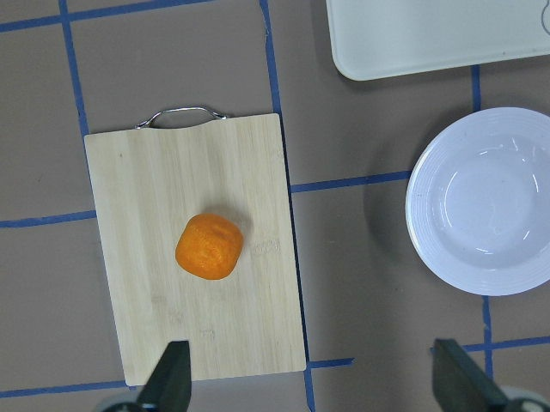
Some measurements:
From the lens, pixel (362, 270) is about 0.514 m away.
The z-distance from the camera to pixel (6, 57) is 0.485 m.
The z-distance from the camera to pixel (99, 47) is 0.481 m.
Along the camera's viewing axis, pixel (185, 101) is 0.487 m out.
From the camera's viewpoint, the farther of pixel (222, 363) and pixel (229, 241) is pixel (222, 363).
